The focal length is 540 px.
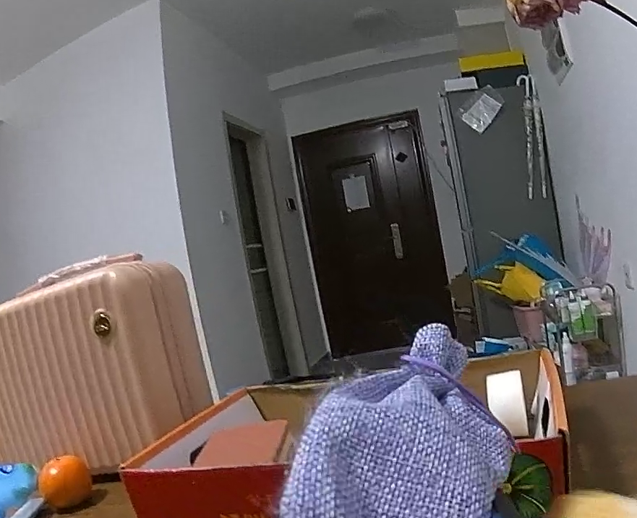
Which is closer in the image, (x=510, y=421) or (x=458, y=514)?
(x=458, y=514)

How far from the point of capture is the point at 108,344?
21.89 inches

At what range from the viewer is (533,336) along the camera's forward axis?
2.504 m

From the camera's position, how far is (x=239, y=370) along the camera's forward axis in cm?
327.8

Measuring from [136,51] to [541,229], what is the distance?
2.613 metres

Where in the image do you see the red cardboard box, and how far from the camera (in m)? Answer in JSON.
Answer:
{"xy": [191, 489], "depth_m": 0.352}

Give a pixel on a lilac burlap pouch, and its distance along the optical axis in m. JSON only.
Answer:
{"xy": [401, 474], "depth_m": 0.114}

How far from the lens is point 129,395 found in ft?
1.816

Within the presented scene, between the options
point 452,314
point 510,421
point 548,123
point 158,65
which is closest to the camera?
point 510,421

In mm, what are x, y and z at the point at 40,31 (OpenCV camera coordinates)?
(-1780, -1497, 2847)

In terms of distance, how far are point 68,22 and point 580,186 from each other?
305.6 cm

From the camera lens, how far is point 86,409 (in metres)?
0.569

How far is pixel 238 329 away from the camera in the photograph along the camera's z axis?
11.093 feet

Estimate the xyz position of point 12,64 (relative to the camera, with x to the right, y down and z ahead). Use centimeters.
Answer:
(-211.6, -141.9, 307.7)

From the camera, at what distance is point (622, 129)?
149.8 centimetres

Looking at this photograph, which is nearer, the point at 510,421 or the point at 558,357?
the point at 510,421

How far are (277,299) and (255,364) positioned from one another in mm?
826

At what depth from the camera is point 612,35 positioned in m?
1.390

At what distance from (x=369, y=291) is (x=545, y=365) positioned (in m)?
4.535
